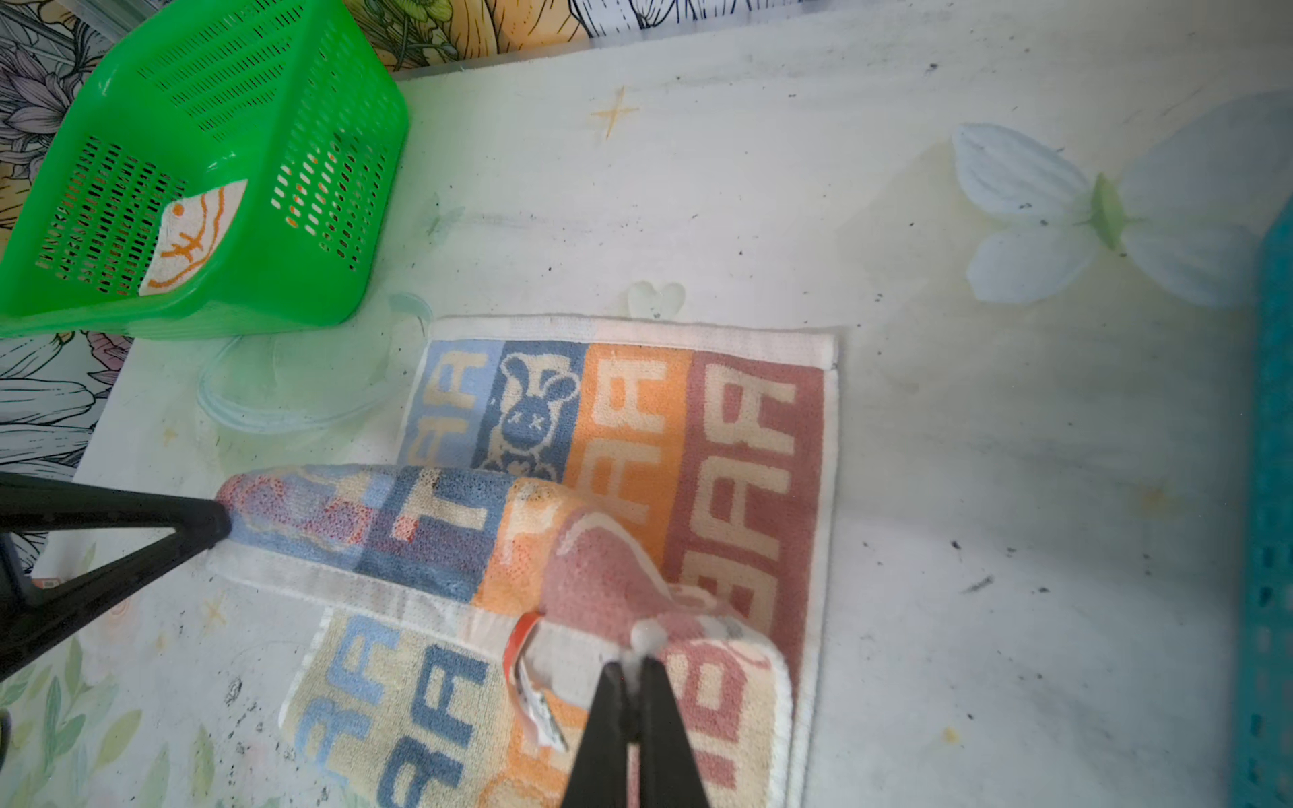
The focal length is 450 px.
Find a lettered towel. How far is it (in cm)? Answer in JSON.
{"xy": [679, 427], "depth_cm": 22.2}
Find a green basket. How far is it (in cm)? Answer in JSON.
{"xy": [253, 91], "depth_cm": 41.3}
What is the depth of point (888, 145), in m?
0.216
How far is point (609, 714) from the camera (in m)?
0.076
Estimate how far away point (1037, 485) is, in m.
0.165
